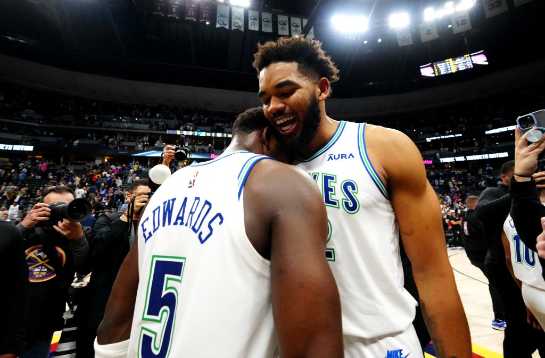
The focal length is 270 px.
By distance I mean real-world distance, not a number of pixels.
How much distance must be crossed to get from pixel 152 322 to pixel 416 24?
23.0 meters

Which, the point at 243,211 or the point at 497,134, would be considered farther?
the point at 497,134

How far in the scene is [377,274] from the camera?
46.9 inches

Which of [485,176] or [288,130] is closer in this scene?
[288,130]

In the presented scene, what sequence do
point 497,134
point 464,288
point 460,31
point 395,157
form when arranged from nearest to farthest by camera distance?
point 395,157 → point 464,288 → point 460,31 → point 497,134

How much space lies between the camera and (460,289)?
5.74 m

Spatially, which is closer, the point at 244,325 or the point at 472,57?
the point at 244,325

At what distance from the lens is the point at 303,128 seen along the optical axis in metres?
1.42

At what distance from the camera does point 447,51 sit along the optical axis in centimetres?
2316

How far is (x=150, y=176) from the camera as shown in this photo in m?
2.08

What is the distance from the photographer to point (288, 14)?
18297 millimetres

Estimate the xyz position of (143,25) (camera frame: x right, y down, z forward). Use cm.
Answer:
(-917, -1088, 1903)

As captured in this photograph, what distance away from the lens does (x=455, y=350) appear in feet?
3.53

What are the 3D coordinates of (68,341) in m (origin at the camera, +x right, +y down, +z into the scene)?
(-2.18, 1.73, 2.86)

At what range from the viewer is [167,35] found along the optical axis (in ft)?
68.8

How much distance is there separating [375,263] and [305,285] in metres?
0.59

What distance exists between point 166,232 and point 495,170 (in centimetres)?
3140

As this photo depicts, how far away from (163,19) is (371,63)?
17584 mm

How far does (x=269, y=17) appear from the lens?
658 inches

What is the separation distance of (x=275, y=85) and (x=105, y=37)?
2610 cm

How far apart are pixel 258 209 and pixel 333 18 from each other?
19.7 m

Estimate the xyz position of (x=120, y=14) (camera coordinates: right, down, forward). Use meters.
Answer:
(-10.25, -11.09, 18.08)

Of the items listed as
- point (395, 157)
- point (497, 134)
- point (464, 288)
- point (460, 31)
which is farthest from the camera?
point (497, 134)
